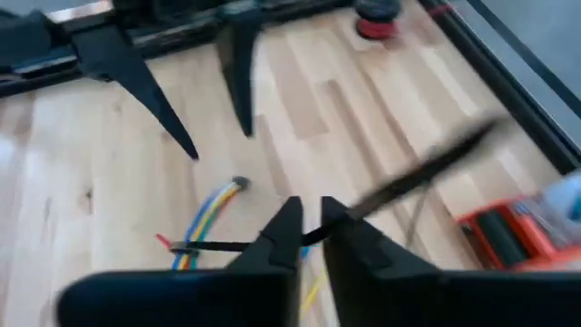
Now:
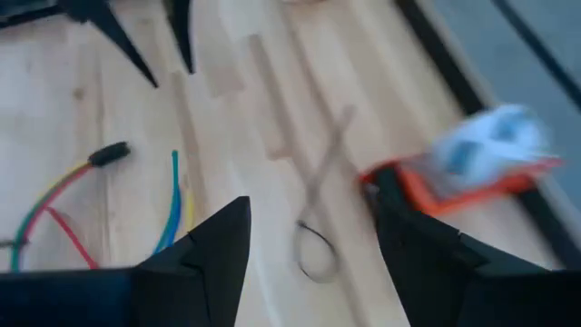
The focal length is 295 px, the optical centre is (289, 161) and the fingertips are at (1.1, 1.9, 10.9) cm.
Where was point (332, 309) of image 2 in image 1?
out of view
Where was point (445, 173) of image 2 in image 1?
[563, 220]
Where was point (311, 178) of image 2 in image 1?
[406, 222]
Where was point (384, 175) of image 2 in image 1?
[489, 217]
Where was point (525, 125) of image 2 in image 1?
out of view
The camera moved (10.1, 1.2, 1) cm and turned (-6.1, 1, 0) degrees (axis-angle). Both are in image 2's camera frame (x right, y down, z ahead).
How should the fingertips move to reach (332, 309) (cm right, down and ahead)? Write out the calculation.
Same point in image 1: out of view, so can't triangulate
Estimated depth ~ 27.9 cm
Right of the camera = (x - centre x) * depth / focal length = (332 - 289) * 27.9 / 295 = 4.1 cm
Down from the camera = (y - centre y) * depth / focal length = (309 - 161) * 27.9 / 295 = 14.0 cm
Offset = (right, down, depth) - fingertips = (4.1, 14.0, 27.9) - (1.1, 1.9, 10.9) = (3.0, 12.1, 17.0) cm
If I closed now, would that point be between the fingertips? no
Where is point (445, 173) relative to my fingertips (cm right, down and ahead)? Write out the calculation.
Same point in image 1: (563, 220)
Lens distortion: small
With the camera's turn undone = (563, 220) rotated by (6.1, -1, 0) degrees = (550, 187)
Disparity in x = 550 - 445 = 105 px
Pixels from centre = 550 - 289 = 261 px
Depth = (focal length * move right - pixels from centre * move ahead) / disparity = (295 * 10.1 - 261 * 1) / 105 = (2979.5 - 261) / 105 = 2718.5 / 105 = 25.9 cm
Right of the camera = (x - centre x) * depth / focal length = (445 - 289) * 25.9 / 295 = 13.7 cm
Down from the camera = (y - centre y) * depth / focal length = (173 - 161) * 25.9 / 295 = 1.1 cm
Offset = (right, down, depth) - fingertips = (13.7, 1.1, 25.9) - (1.1, 1.9, 10.9) = (12.6, -0.8, 15.0) cm
If I closed now, would that point be between the fingertips? no
